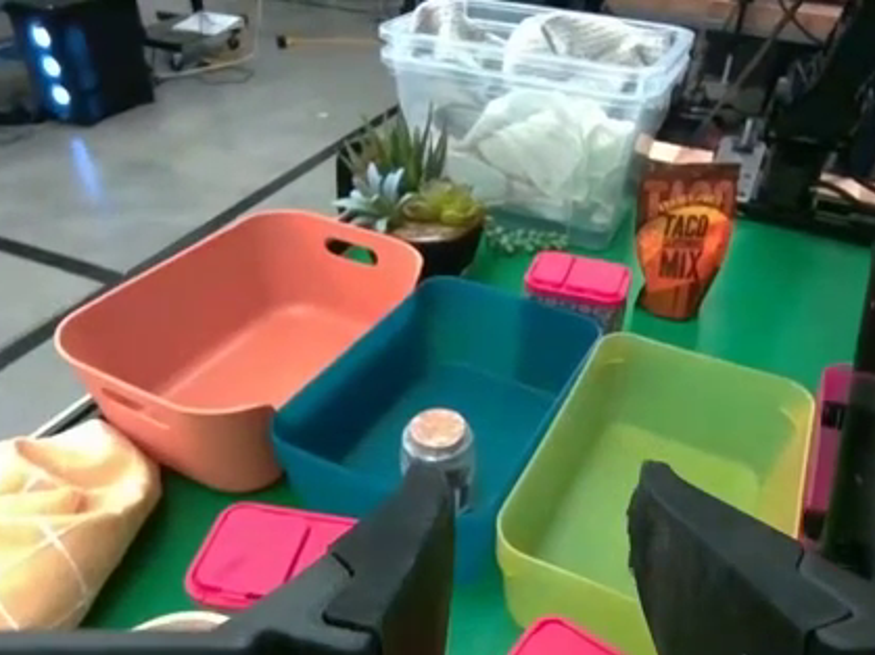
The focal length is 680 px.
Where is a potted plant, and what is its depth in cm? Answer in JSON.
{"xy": [431, 215], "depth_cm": 53.9}
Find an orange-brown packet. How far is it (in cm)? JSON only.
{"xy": [690, 190], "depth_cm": 51.8}
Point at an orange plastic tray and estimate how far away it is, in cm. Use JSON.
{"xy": [199, 345], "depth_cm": 48.5}
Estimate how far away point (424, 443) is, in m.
0.367
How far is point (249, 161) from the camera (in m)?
2.977
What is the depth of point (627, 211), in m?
0.691
